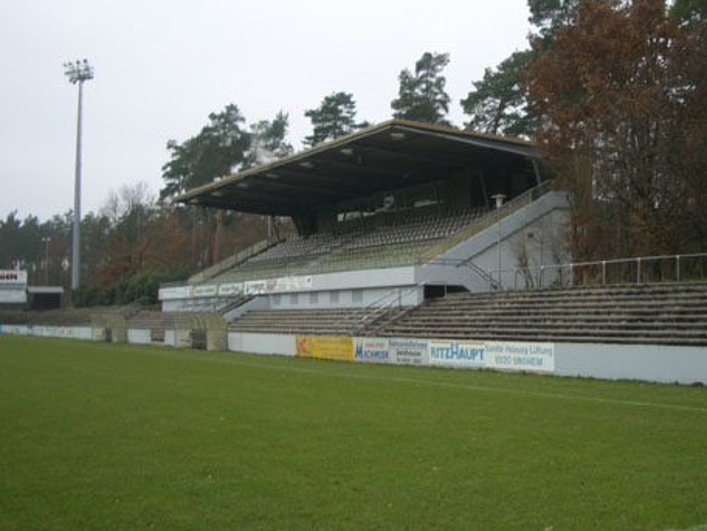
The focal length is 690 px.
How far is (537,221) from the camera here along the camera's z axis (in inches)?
1343

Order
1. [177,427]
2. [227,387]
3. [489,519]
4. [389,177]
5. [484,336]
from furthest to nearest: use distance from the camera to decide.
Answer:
1. [389,177]
2. [484,336]
3. [227,387]
4. [177,427]
5. [489,519]

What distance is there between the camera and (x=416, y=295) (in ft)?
103

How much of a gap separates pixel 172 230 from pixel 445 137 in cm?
5398

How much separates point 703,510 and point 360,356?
864 inches

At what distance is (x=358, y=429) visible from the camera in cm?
1077

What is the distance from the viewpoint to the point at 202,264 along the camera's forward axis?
80815 millimetres

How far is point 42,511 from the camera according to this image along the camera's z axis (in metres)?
6.31

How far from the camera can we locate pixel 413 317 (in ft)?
95.6

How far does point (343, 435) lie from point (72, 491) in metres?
4.16

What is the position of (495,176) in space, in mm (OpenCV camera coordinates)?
(8148, -5109, 39121)

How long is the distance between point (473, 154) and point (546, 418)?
26.8 metres

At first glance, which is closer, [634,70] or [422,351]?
[422,351]

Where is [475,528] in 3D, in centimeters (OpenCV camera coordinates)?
(100, 216, 553)

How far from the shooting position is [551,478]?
7.20 metres

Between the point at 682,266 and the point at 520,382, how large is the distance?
1127cm

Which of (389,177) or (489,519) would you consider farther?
(389,177)

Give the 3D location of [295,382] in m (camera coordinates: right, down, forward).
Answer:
(-1.60, 3.25, 19.09)

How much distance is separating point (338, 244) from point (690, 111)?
997 inches

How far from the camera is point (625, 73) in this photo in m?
29.5

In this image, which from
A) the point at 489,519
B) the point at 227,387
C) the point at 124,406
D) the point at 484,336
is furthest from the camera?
the point at 484,336

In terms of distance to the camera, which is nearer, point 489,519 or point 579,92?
point 489,519

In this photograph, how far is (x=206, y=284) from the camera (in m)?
50.3
